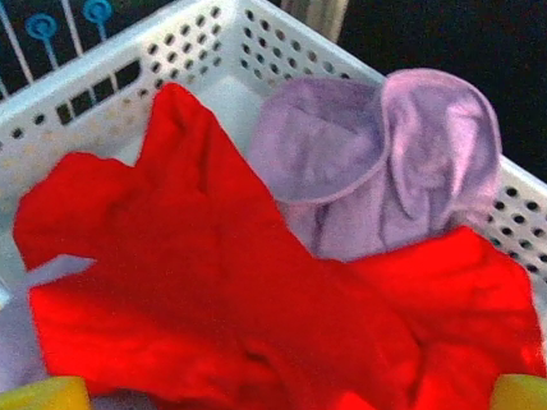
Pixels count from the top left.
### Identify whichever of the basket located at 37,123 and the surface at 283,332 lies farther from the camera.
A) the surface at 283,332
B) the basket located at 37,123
B)

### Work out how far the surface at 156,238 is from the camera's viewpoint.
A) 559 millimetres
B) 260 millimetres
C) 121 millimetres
B)

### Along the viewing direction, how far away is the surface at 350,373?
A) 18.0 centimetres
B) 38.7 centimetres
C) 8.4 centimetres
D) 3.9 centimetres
A)

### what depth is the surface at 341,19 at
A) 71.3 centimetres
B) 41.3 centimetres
B)

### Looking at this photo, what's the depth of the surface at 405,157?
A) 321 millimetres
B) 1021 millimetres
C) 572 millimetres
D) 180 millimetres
A)

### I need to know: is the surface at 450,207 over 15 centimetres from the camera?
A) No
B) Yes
B)

